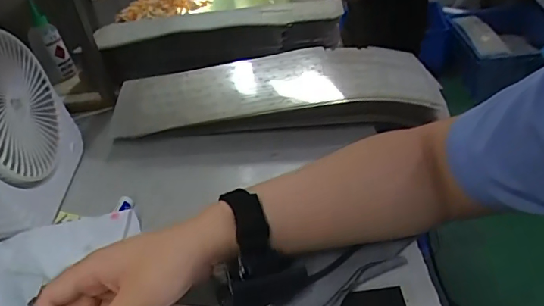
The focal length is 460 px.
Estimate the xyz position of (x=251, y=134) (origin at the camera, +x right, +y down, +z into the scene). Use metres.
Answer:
(-0.027, -0.025, 0.612)

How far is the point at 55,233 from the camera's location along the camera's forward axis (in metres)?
0.471

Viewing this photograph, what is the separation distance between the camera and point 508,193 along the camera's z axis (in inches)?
13.97

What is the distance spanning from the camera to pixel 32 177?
498 mm

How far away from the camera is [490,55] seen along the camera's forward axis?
7.865 ft

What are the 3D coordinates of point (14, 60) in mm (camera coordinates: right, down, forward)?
(-284, -103, 507)

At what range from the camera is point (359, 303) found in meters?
0.388

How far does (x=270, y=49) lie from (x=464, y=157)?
1.473 feet

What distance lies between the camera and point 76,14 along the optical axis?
62.5 centimetres

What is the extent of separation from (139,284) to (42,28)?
27.51 inches

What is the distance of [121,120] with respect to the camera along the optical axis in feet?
2.094

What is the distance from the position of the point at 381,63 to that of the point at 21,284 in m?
0.520

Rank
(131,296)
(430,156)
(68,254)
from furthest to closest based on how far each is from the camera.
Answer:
(68,254) > (430,156) > (131,296)

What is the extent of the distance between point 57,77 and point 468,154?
0.787m

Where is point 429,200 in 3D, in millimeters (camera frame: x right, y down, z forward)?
(142, 43, 415)

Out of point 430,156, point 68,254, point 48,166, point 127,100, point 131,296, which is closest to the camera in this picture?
point 131,296

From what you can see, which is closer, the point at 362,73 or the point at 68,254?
the point at 68,254

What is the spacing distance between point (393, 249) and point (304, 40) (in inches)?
17.30

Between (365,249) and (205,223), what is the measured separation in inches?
6.03

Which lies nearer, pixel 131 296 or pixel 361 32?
pixel 131 296

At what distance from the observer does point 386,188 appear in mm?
410

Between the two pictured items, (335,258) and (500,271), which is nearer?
(335,258)

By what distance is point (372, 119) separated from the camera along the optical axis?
0.581 metres
